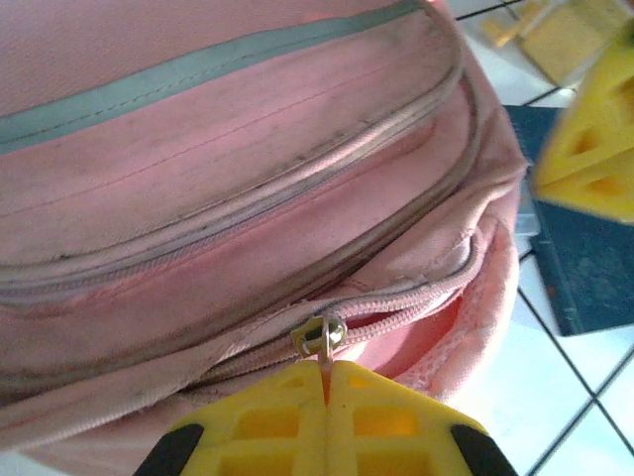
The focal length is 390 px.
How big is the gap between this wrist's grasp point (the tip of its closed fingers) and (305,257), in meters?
0.05

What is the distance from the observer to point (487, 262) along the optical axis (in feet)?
0.44

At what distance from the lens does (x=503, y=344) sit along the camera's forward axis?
0.25 metres

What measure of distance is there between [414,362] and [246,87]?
0.12 metres

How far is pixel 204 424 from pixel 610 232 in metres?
0.34

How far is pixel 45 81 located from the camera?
141mm

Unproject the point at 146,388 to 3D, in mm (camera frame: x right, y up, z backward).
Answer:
(-43, -37, -98)

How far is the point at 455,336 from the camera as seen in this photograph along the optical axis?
0.414 feet

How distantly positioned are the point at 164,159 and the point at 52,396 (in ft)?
0.25

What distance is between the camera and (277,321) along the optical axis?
0.10 metres

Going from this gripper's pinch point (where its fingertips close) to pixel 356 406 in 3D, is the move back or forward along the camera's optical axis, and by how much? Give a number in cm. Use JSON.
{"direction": "back", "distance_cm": 2.3}

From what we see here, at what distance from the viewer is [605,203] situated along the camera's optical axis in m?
0.09

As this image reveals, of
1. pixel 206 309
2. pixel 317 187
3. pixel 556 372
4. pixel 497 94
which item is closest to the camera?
pixel 206 309

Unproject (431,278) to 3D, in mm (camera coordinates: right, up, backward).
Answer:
(36, -12, -122)

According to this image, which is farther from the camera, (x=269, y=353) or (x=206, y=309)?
(x=206, y=309)

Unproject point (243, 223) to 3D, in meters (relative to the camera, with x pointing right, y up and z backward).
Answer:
(-0.024, 0.006, -0.132)

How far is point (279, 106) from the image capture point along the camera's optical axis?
149 mm

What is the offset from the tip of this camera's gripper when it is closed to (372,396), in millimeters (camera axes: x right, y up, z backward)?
(10, 5, 20)

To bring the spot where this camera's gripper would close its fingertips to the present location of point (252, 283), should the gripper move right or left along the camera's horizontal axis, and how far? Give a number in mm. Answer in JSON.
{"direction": "left", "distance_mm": 22}

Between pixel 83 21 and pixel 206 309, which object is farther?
pixel 83 21

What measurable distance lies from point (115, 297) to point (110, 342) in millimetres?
13

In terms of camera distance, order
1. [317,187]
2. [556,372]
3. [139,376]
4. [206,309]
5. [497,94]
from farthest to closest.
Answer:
[497,94], [556,372], [317,187], [206,309], [139,376]

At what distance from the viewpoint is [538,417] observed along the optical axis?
242 millimetres

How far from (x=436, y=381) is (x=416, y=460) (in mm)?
63

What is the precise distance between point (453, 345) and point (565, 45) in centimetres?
33.4

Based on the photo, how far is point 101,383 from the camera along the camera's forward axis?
100mm

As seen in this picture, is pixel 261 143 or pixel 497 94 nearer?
pixel 261 143
